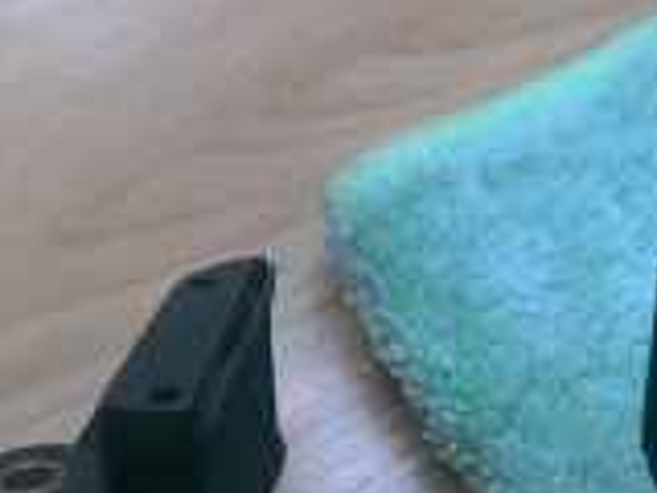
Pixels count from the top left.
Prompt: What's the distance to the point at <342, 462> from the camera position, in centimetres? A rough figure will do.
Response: 12 centimetres.

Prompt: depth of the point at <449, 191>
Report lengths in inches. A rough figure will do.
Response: It's about 5 inches away.

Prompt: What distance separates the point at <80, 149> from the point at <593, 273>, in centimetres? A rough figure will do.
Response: Close to 8 centimetres.

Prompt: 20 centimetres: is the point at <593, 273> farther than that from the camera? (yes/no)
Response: No.

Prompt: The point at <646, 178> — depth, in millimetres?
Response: 132 millimetres.

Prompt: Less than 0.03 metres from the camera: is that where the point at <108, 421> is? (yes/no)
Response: No.

